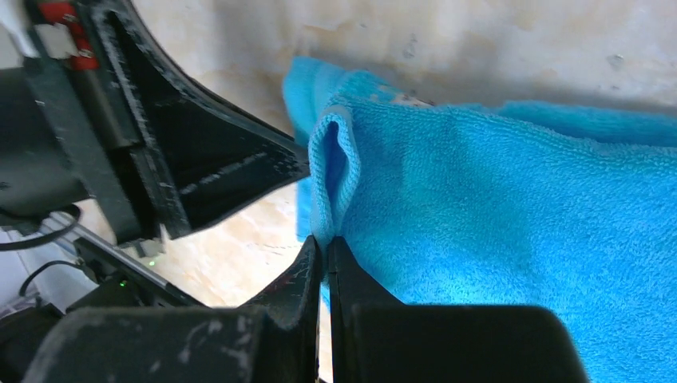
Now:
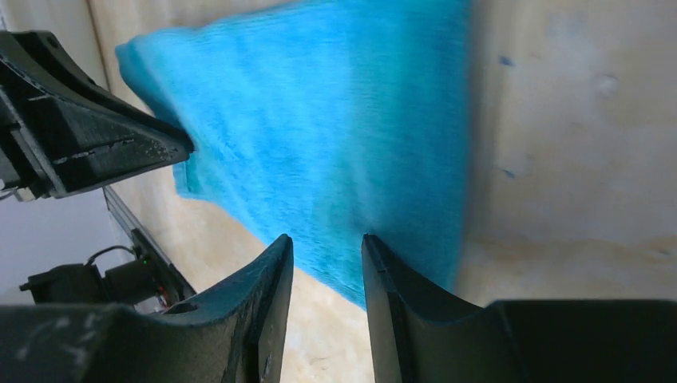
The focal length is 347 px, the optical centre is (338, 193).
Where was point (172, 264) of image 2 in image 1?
[171, 285]
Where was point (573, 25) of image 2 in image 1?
out of view
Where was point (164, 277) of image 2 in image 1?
[159, 300]
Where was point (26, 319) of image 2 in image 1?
on the gripper
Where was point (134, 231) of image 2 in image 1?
[80, 241]
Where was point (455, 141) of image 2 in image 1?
out of view
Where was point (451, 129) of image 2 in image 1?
out of view
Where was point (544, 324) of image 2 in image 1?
on the gripper
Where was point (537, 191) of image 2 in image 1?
out of view
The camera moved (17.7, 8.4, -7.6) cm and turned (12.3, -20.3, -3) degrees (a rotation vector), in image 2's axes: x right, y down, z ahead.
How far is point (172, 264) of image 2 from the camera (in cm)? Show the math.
Match in image 1: (171, 285)
Lens distortion: small
With the camera's turn undone = (171, 285) rotated by (-12.3, 20.3, 3) degrees = (292, 351)
Parallax in x = 292 - 172 = 120 px
Pixels from centre = 292 - 338 = -46 px
Depth = (focal length * move right - pixels from centre * move ahead) / parallax = (347 * 17.7 - (-46) * (-7.6)) / 120 = (6141.9 - 349.6) / 120 = 5792.3 / 120 = 48.3 cm
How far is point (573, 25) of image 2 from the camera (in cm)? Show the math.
Match in image 1: out of view, so can't triangulate
Depth by eye ≈ 8.9 cm
